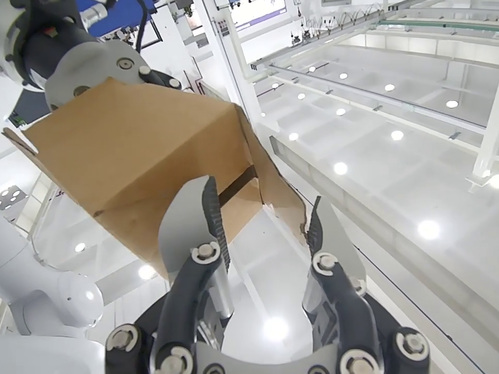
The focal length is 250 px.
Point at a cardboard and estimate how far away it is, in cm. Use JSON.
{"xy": [122, 147], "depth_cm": 11.4}
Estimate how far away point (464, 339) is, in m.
3.334
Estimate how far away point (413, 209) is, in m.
4.044
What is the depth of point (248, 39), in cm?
664.2
